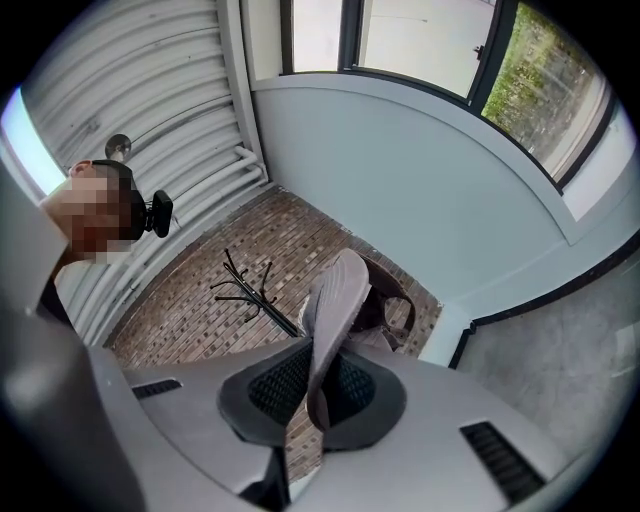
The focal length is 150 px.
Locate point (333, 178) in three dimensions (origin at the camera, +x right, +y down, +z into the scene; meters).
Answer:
(0.141, -0.719, 1.185)

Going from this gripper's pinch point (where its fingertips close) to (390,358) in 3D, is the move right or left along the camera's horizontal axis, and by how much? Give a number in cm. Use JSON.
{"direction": "right", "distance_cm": 4.8}

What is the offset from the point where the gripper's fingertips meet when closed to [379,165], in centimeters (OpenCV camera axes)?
(41.2, -68.3, 73.1)

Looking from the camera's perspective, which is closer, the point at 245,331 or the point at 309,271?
the point at 245,331

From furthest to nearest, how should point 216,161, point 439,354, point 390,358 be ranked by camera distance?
point 216,161 > point 439,354 > point 390,358

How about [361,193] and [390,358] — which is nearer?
[390,358]

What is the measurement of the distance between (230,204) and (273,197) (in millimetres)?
517

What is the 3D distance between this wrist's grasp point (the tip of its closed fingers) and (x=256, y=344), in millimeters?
1099

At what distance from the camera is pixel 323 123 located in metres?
0.867

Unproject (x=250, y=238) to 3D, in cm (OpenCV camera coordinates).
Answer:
(-65.4, -23.9, 140.8)

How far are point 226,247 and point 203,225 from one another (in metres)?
0.442

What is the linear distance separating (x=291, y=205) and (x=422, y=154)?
4.411 feet

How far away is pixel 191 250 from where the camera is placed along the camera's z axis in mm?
1337

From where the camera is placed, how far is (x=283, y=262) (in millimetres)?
1287

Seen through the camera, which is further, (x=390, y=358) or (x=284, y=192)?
(x=284, y=192)

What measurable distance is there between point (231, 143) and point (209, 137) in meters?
0.267

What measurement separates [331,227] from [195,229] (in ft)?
4.778

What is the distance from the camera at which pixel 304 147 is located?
1.146m

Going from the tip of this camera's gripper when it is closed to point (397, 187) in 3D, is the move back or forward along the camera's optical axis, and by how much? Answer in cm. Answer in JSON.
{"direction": "forward", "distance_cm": 74.8}

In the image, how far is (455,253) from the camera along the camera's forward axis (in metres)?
0.805

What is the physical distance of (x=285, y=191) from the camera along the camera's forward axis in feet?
5.827

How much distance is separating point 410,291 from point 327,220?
3.437 ft

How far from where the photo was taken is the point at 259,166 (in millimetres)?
1477

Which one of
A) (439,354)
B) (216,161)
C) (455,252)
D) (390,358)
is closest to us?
(390,358)

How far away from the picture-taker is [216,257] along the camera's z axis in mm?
1300

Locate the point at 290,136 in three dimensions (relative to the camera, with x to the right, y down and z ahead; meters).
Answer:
(-0.245, -1.173, 1.152)

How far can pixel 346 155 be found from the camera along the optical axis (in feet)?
3.114
